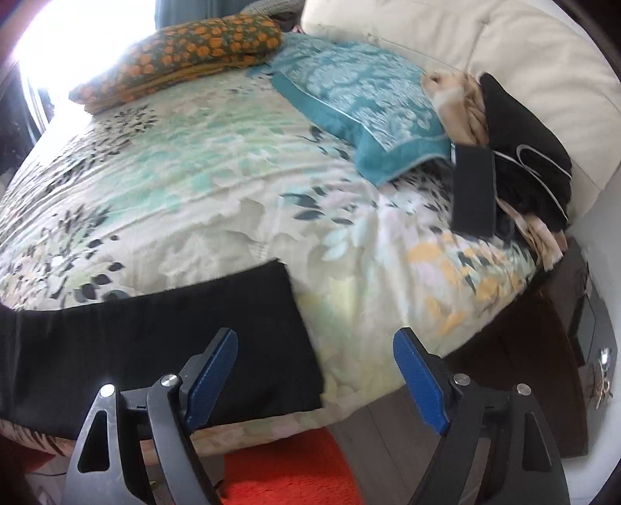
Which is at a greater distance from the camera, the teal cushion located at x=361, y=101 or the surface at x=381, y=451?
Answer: surface at x=381, y=451
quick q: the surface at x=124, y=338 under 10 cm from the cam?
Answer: No
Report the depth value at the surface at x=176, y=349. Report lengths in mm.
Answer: 193
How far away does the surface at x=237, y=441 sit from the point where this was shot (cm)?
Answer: 17.6
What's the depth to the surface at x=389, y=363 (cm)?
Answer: 21.3
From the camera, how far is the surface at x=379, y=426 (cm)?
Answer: 60.3
